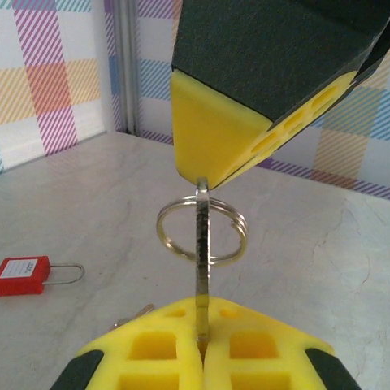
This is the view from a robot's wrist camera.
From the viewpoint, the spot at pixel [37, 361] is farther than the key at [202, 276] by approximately 20 centimeters.
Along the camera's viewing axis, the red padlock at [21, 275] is 32 centimeters out.
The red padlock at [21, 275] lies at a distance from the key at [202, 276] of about 32 centimeters.
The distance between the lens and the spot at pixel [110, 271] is 36 centimeters.
